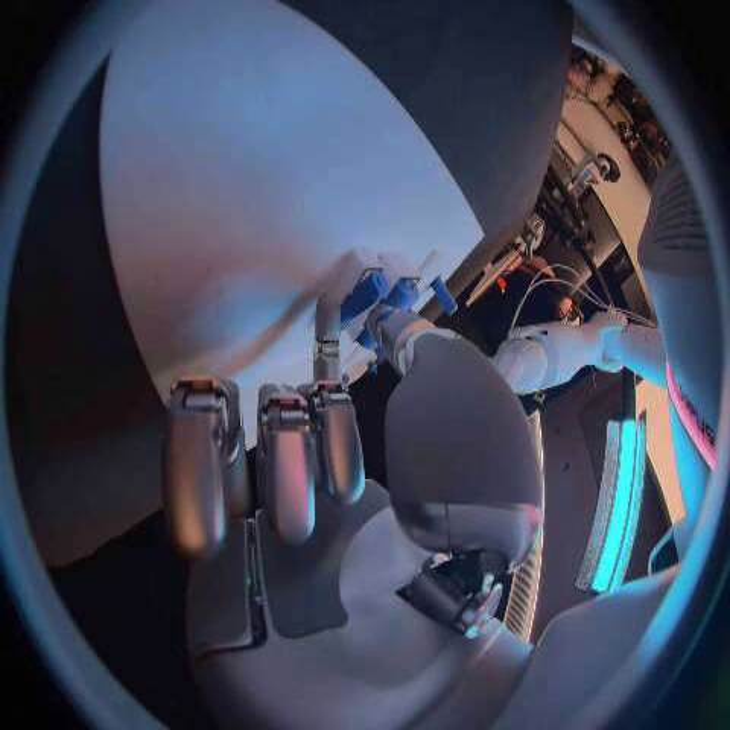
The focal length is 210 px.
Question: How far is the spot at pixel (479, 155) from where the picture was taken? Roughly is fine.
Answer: 4 inches

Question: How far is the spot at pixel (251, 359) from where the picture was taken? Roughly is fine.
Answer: 5 inches

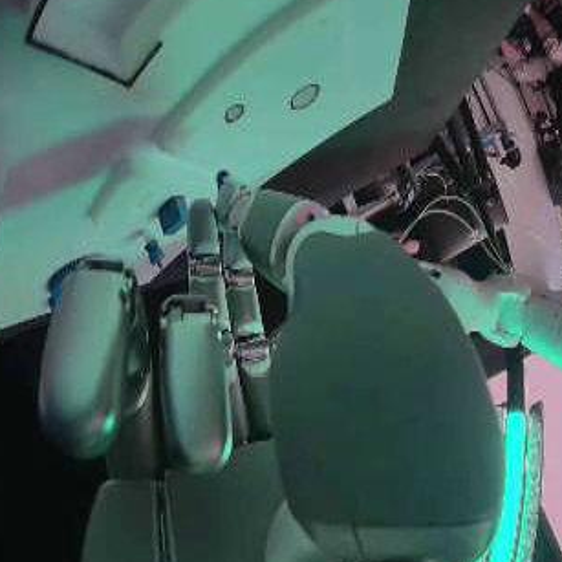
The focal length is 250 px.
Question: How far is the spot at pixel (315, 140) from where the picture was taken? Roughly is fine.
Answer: 9 inches

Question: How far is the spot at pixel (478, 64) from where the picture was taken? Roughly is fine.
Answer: 8 inches

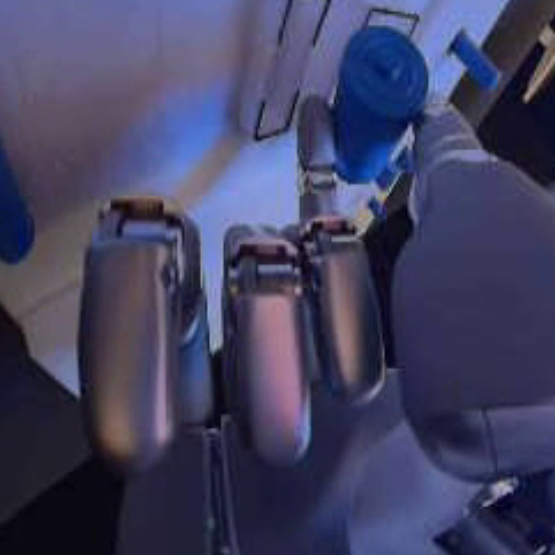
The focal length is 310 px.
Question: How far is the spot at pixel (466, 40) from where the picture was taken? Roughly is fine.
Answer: 6 inches

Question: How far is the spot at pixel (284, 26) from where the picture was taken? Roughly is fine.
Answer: 4 inches

